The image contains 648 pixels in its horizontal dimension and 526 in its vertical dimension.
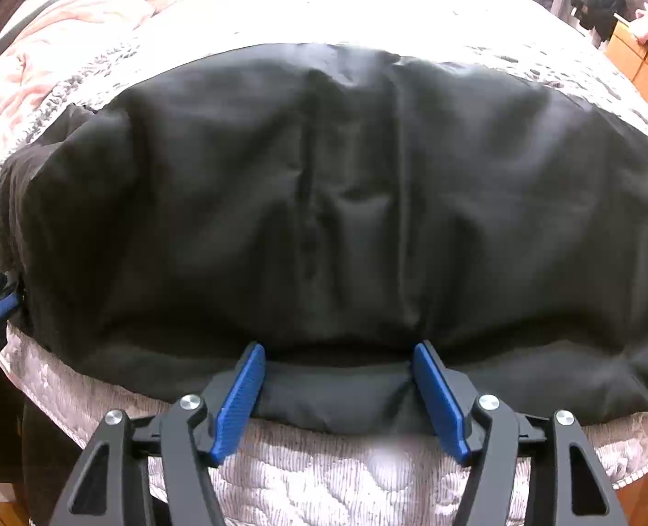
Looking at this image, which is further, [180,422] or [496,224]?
[496,224]

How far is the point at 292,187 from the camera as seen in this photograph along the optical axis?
0.115 meters

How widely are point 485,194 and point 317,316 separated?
93 millimetres

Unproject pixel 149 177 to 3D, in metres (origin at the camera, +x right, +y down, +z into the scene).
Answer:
(-0.085, -0.042, 0.113)

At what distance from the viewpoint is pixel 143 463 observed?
0.185 feet

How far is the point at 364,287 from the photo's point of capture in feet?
0.379

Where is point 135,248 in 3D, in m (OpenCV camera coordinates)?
(-0.095, -0.009, 0.119)

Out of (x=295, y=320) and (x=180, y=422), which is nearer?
(x=180, y=422)

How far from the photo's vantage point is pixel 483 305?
0.364ft

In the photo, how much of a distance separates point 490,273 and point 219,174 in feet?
0.414

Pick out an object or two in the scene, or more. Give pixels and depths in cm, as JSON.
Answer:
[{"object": "white quilted mattress", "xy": [338, 483], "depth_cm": 10.1}]

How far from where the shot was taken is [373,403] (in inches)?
4.33

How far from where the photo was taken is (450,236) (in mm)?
111

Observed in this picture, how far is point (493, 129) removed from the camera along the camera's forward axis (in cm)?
10.8

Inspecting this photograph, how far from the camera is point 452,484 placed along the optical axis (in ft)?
0.303

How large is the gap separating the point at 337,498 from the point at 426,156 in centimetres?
16.2

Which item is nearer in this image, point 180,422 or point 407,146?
point 180,422

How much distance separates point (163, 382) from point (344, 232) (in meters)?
0.117
